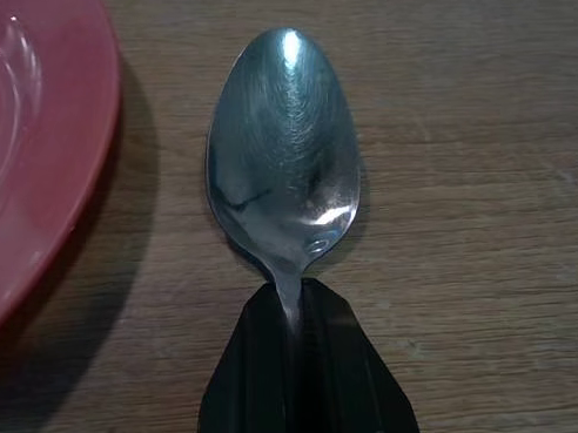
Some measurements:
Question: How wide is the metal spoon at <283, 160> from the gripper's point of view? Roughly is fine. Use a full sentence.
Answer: The real-world width of the metal spoon at <283, 160> is close to 3 centimetres.

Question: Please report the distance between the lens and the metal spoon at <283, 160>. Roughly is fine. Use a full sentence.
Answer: Relative to the camera, the metal spoon at <283, 160> sits at a depth of 11 centimetres.

